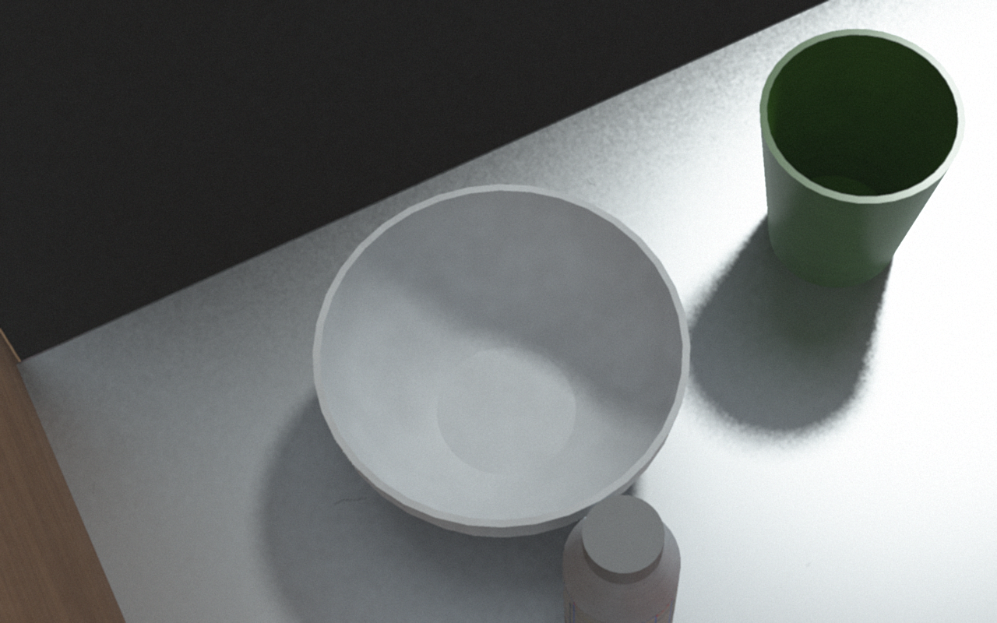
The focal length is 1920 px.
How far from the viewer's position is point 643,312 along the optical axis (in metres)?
0.81

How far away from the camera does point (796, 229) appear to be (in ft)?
2.65

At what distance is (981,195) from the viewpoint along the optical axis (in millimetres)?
868

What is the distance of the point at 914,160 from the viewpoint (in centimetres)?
82.5

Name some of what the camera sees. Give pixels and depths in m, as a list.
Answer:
- bowl (502, 359): 0.837 m
- cup (855, 145): 0.850 m

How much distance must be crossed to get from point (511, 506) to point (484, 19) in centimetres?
39.6

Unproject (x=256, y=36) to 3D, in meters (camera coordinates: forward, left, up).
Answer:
(1.019, 0.128, 0.145)

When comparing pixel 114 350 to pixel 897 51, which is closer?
pixel 897 51

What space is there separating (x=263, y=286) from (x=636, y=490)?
0.19 meters

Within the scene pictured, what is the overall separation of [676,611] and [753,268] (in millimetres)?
163

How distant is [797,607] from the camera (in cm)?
78.7

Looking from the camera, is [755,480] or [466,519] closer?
[466,519]

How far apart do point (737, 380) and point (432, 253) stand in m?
0.14

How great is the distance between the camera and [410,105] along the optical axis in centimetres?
114.6

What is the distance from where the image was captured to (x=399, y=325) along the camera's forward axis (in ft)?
2.71

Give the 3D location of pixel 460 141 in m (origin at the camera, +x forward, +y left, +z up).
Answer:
(1.208, 0.024, 0.107)

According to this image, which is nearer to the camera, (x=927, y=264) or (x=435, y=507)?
(x=435, y=507)

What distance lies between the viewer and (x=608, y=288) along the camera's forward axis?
81.9cm
